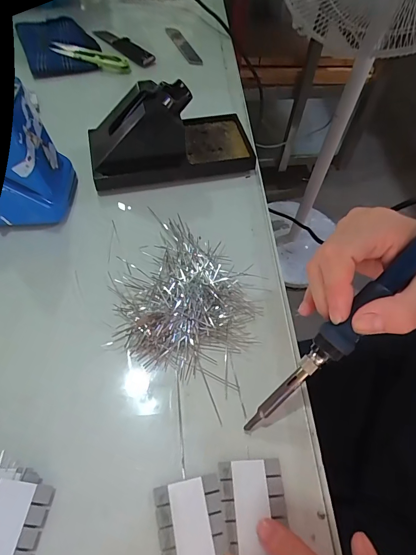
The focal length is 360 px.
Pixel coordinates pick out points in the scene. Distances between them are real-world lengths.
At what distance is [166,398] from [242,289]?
104mm

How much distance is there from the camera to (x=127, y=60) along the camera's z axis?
44.7 cm

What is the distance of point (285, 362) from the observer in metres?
0.265

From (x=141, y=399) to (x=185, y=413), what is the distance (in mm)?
33

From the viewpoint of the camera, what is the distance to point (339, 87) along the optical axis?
108.5cm

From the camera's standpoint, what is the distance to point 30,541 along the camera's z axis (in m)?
0.200

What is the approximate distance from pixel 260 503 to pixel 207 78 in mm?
468

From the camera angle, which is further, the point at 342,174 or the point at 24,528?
the point at 342,174

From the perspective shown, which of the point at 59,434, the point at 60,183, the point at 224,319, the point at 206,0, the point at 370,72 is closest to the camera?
the point at 59,434

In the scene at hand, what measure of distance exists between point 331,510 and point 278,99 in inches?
47.45

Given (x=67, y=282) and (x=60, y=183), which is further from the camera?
(x=60, y=183)

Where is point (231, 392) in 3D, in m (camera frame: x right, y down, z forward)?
(0.017, 0.081, 0.253)

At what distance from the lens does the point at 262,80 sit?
3.539ft

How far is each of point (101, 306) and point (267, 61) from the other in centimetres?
103.7

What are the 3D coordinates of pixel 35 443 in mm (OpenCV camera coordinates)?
(-111, 107, 230)

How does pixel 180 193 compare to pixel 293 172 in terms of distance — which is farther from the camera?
pixel 293 172

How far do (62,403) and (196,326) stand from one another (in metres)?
0.106

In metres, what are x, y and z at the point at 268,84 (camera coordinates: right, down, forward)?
(0.189, -0.599, 1.111)

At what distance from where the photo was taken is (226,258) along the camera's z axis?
30.4cm

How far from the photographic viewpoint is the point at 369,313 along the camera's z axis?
0.664 ft

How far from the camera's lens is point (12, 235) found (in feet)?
1.032

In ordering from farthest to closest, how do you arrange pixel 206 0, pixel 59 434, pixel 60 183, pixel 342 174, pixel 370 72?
pixel 342 174 → pixel 370 72 → pixel 206 0 → pixel 60 183 → pixel 59 434

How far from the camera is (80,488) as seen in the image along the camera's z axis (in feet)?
0.715
